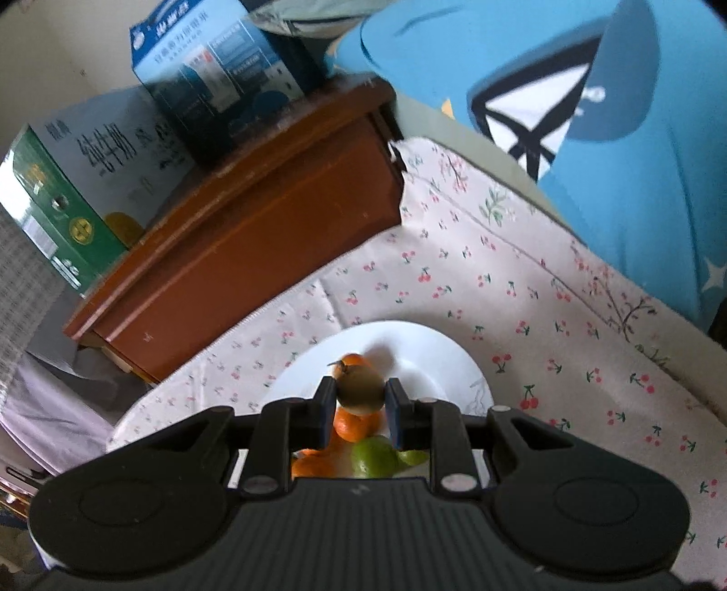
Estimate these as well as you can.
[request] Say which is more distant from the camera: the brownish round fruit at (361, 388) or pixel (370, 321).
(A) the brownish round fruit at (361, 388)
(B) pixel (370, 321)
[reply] B
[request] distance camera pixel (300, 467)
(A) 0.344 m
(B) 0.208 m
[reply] B
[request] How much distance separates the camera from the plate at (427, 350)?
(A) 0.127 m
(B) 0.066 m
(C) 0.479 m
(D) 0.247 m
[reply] D
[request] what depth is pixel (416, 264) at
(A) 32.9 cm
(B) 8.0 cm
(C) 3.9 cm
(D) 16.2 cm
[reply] A
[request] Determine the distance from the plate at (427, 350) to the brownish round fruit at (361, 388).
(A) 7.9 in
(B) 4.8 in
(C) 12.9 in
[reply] B
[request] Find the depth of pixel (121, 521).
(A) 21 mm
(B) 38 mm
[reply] B
